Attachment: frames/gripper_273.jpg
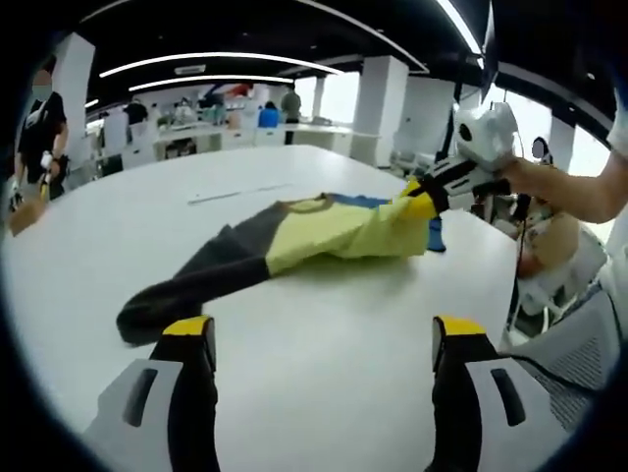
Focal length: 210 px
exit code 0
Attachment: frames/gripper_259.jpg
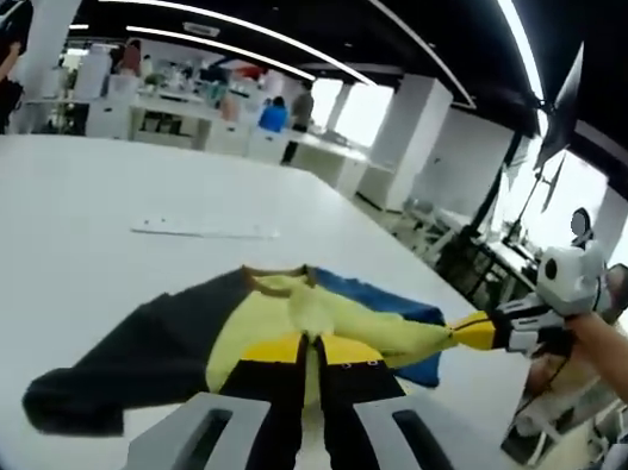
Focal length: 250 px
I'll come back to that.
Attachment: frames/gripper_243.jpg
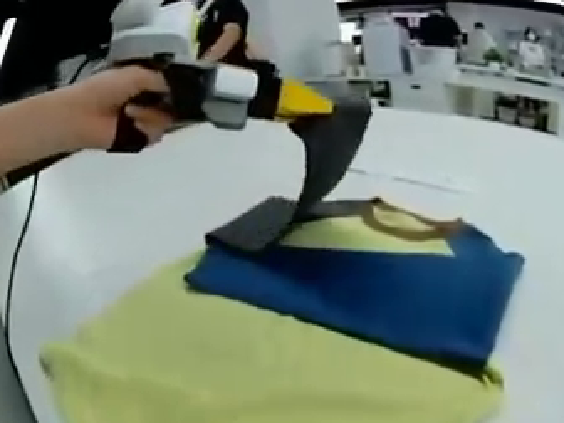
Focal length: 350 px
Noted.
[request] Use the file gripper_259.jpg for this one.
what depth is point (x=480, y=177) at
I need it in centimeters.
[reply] Approximately 387.8 cm
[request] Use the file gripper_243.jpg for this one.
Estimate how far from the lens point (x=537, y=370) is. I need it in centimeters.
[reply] Approximately 19.8 cm
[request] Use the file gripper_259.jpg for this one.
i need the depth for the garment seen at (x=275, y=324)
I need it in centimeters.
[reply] Approximately 31.7 cm
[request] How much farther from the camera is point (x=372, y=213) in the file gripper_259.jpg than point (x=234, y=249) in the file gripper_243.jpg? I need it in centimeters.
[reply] 344.0 cm
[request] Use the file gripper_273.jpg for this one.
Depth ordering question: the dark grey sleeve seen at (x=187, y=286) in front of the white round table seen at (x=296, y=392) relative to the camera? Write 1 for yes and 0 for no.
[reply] 0
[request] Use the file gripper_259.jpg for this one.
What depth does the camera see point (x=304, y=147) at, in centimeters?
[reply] Approximately 354.5 cm
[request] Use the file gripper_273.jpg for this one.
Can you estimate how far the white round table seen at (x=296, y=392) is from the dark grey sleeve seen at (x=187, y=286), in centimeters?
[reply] Approximately 16.0 cm
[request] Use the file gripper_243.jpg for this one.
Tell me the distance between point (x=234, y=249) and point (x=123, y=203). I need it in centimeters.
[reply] Approximately 38.3 cm
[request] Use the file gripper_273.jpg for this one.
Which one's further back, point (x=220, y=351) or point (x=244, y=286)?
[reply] Point (x=244, y=286)
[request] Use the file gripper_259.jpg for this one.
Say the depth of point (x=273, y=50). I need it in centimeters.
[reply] Approximately 526.7 cm
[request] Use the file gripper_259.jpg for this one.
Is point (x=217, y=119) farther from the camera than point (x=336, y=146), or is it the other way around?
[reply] Point (x=336, y=146)
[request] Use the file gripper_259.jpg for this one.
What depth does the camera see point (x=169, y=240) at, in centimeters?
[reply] Approximately 37.6 cm
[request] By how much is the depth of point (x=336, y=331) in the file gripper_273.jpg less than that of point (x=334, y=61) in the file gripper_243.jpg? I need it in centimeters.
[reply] 241.6 cm
